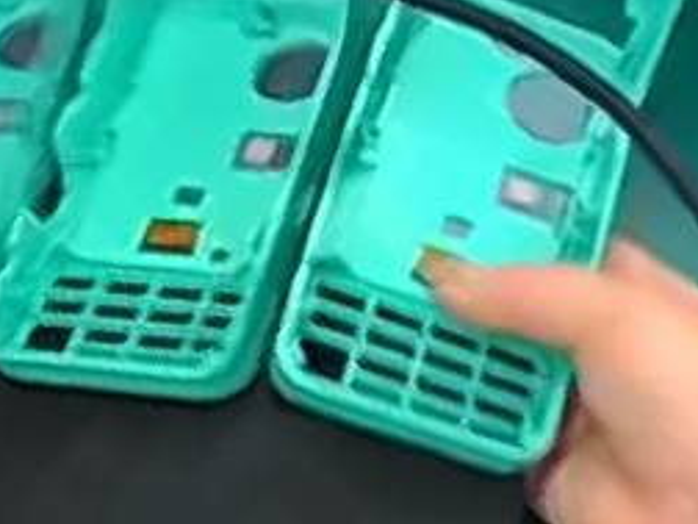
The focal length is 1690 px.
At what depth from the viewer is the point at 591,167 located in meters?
0.481

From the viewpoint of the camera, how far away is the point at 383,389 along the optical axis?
16.90 inches

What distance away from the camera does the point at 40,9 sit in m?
0.548

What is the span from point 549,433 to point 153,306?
11.9 centimetres

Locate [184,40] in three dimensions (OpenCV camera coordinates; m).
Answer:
(-0.051, -0.069, 0.531)

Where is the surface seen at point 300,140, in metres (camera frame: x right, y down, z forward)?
(-0.013, -0.034, 0.476)

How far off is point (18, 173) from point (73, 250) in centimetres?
4.4

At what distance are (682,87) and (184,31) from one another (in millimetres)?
203

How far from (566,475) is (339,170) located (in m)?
0.104

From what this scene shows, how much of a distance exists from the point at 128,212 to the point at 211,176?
2.6cm

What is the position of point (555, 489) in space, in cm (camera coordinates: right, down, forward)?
(5.3, 5.8, 42.8)

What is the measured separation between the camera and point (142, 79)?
0.522m

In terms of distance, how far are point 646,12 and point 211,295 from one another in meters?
0.152

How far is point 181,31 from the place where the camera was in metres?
0.533

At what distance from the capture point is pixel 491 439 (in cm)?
42.3

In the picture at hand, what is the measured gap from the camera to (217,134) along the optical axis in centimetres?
50.5

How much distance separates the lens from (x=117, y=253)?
480 millimetres

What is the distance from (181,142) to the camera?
0.505 metres
